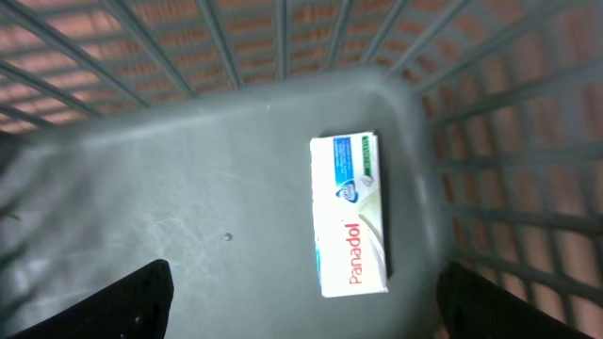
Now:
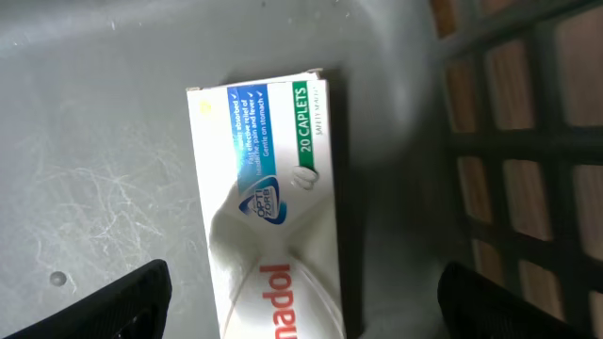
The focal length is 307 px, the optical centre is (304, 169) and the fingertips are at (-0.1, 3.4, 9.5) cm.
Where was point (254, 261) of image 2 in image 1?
[342, 221]
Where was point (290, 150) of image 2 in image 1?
[360, 167]
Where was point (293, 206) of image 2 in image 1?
[361, 194]
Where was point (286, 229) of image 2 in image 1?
[358, 205]
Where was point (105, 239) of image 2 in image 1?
[253, 216]
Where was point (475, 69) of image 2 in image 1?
[441, 133]
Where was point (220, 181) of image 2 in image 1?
[326, 181]
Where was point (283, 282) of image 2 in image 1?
[355, 232]
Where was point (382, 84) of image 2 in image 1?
[398, 138]
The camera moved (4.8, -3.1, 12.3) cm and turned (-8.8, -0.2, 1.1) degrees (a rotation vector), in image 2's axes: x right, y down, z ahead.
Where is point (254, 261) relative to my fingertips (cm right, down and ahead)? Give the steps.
Match in image 1: (342, 221)
Lens distortion: small
Corrected for the turn = (342, 221) rotated by (8.8, 0.2, -1.1) degrees = (343, 173)
Parallax in x = 343 − 254 = 89 px
Pixels from centre = 343 − 304 = 39 px
Depth = (focal length × move right − pixels from centre × move ahead) / parallax = (307 × 4.8 − 39 × 12.3) / 89 = (1473.6 − 479.7) / 89 = 993.9 / 89 = 11.2 cm
Right of the camera = (x − centre x) × depth / focal length = (254 − 304) × 11.2 / 307 = -1.8 cm
Down from the camera = (y − centre y) × depth / focal length = (261 − 169) × 11.2 / 307 = 3.4 cm
Offset = (right, down, depth) − fingertips = (-1.8, 3.4, 11.2) − (-0.1, 3.4, 9.5) = (-1.7, 0.0, 1.7) cm
Between the fingers? maybe
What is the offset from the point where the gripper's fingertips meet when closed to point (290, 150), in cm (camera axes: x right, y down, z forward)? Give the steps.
Match in image 1: (360, 167)
Lens distortion: small
Corrected for the turn = (360, 167) rotated by (8.8, 0.2, -1.1) degrees = (361, 118)
Parallax in x = 361 − 290 = 71 px
Pixels from centre = 361 − 304 = 57 px
Depth = (focal length × move right − pixels from centre × move ahead) / parallax = (307 × 4.8 − 57 × 12.3) / 71 = (1473.6 − 701.1) / 71 = 772.5 / 71 = 10.9 cm
Right of the camera = (x − centre x) × depth / focal length = (290 − 304) × 10.9 / 307 = -0.5 cm
Down from the camera = (y − centre y) × depth / focal length = (150 − 169) × 10.9 / 307 = -0.7 cm
Offset = (right, down, depth) − fingertips = (-0.5, -0.7, 10.9) − (-0.1, 3.4, 9.5) = (-0.4, -4.1, 1.4) cm
Between the fingers? no
